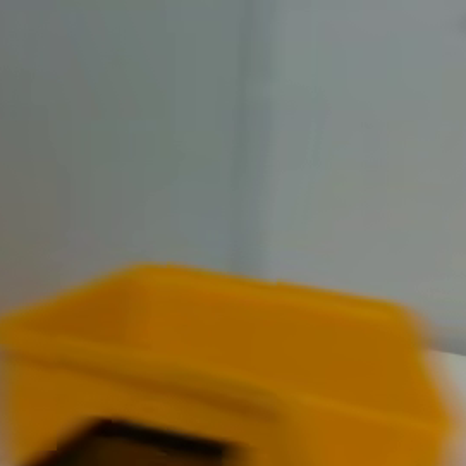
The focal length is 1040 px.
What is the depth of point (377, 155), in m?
0.864
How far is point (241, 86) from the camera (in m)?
0.850
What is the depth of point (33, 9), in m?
0.625
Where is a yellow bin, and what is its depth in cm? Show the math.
Pixel: (310, 377)
Opposite edges: (2, 352), (452, 425)
Size in pixels = sqrt((452 - 2)^2 + (425 - 352)^2) = 456 px
Physical size: about 23.9 cm
Distance from the camera = focal length * physical size / size in pixels = 1040 * 23.9 / 456 = 54.5 cm
